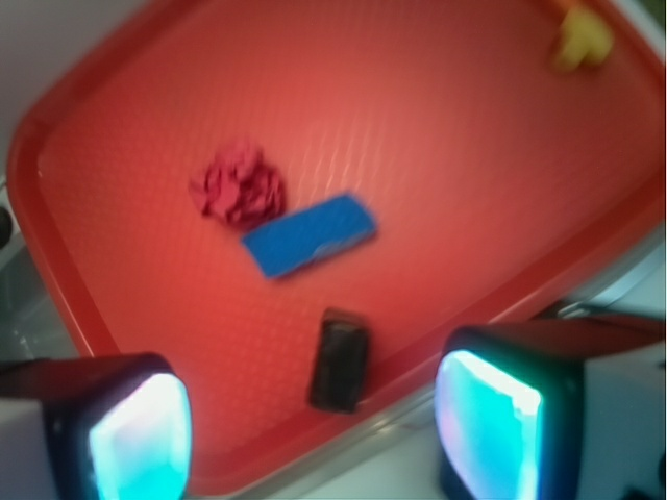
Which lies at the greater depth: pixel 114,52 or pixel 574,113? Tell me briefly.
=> The farther one is pixel 114,52.
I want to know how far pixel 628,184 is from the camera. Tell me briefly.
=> Maybe 174mm.
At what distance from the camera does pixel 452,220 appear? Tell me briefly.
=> 189mm.
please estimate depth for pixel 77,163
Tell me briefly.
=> Close to 231mm.
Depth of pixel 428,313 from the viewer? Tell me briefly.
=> Looks like 188mm.
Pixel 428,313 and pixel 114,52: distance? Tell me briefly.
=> Roughly 270mm.
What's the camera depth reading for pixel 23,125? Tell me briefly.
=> The camera is 234mm from pixel 23,125.
